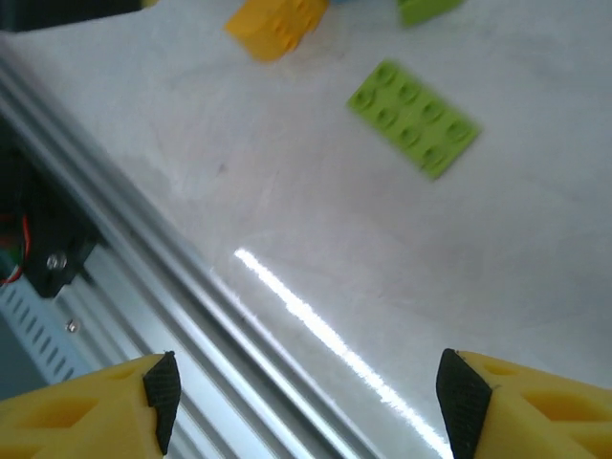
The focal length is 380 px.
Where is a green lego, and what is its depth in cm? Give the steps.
Location: (432, 133)
Edges: (368, 77), (458, 155)
Span in pixels = sqrt((458 - 368)^2 + (155 - 77)^2) = 119 px
True span ≈ 6.4 cm
Distance = focal length * true span / span in pixels = 380 * 6.4 / 119 = 20.4 cm
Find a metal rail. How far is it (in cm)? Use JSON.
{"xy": [251, 405], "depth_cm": 22.7}
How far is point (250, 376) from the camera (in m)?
0.229
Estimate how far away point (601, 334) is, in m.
0.167
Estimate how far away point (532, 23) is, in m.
0.183
